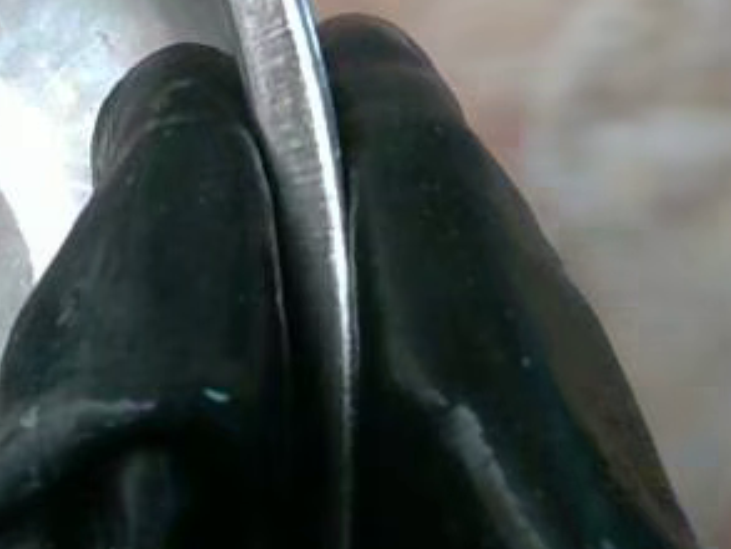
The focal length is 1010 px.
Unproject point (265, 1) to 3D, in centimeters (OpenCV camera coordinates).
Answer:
(-0.7, -2.0, 7.3)

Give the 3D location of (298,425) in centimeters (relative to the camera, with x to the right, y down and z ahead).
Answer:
(-0.5, 1.0, 6.6)

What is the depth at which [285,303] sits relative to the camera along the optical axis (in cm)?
6.8

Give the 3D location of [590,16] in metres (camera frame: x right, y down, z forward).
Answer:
(0.041, -0.048, 0.187)

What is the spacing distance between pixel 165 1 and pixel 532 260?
0.210 feet

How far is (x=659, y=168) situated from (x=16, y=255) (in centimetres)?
10.4

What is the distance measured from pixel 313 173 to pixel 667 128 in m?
0.118

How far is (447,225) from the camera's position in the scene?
0.207 feet

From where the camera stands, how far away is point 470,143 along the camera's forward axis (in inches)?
2.77

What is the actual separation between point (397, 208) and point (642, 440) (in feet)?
0.065

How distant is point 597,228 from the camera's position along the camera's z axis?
6.62 inches

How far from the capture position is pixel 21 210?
121 mm

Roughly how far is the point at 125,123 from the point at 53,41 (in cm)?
5.7

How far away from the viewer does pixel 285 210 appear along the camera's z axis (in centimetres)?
6.9

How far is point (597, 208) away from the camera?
17.0 centimetres

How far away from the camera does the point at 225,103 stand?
0.072 metres

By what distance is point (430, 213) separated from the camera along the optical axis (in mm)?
64
